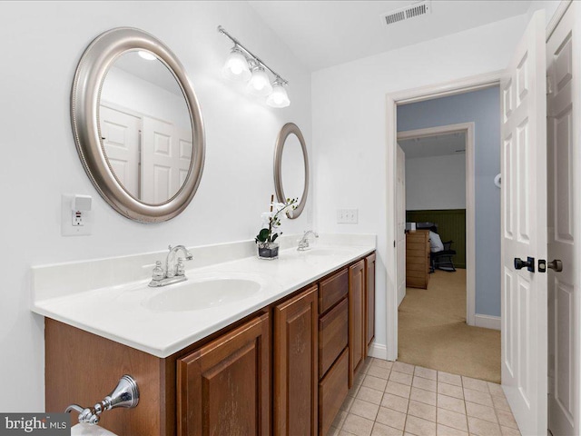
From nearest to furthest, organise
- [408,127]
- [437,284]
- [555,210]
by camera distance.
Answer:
[555,210] → [408,127] → [437,284]

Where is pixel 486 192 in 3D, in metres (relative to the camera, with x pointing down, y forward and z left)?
(-0.25, 2.82, -1.90)

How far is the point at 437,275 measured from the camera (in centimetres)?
507

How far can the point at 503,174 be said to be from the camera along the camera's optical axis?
5.73 feet

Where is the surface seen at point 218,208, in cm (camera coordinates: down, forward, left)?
(-5, 154, 38)

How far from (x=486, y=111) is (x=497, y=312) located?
6.38 ft

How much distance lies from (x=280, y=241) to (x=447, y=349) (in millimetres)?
1651

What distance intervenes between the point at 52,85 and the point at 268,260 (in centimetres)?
116

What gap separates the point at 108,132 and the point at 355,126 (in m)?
1.83

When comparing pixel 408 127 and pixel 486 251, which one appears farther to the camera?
pixel 408 127

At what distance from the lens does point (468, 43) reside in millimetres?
2008

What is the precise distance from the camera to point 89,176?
3.26 feet

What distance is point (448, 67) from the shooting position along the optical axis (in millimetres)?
2070

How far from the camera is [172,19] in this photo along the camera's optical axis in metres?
1.30

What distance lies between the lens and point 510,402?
5.35ft

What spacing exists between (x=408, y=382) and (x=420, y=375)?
0.14m

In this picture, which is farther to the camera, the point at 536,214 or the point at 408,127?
the point at 408,127

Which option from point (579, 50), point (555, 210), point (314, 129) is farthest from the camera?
point (314, 129)

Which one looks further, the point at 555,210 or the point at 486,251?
the point at 486,251

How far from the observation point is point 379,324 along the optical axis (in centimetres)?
228

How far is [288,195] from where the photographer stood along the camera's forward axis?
2176 mm

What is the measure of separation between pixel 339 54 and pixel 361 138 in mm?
680

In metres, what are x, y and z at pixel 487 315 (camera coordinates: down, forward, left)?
(0.93, 2.78, -1.89)
